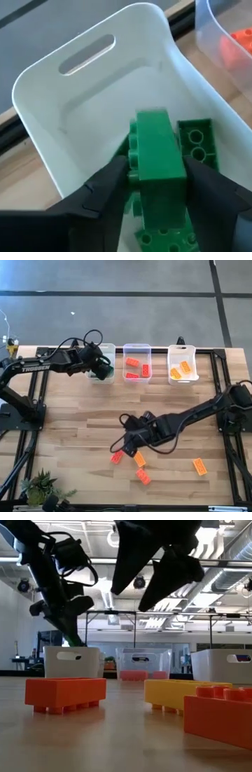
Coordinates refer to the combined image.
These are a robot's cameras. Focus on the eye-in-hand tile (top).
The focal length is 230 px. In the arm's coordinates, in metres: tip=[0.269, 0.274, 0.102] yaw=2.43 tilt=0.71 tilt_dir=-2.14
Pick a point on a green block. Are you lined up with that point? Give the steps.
Green block: at (155, 146)
Spot straight below the gripper: (157, 167)
Offset right in the image ≈ 0.001 m
Offset up in the image ≈ 0.007 m
Image right, in the arm's axes = (cos(yaw), sin(yaw)) = (cos(2.43), sin(2.43)) = (-0.757, 0.653)
Image up, in the arm's axes = (-sin(yaw), cos(yaw)) = (-0.653, -0.757)
Move = offset right * image right + offset up * image up = 0.001 * (-0.757, 0.653) + 0.007 * (-0.653, -0.757) = (-0.005, -0.005) m
Goal = tip + move = (0.269, 0.274) + (-0.005, -0.005) = (0.264, 0.269) m
Length of the move = sqrt((-0.005)^2 + (-0.005)^2) = 0.007 m
Lined up (within 0.02 m)? 0.007 < 0.02, so yes
